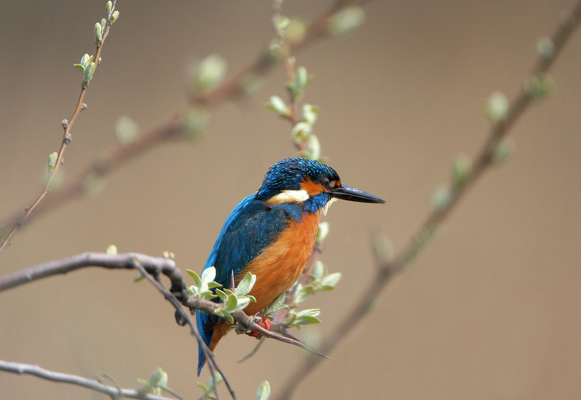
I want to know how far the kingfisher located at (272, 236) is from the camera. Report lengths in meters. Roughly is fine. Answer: I'd say 0.45 m.
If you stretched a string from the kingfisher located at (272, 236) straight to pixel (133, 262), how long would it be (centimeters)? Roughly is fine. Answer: Roughly 20 cm in a straight line.
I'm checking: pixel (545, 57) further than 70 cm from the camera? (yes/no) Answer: no
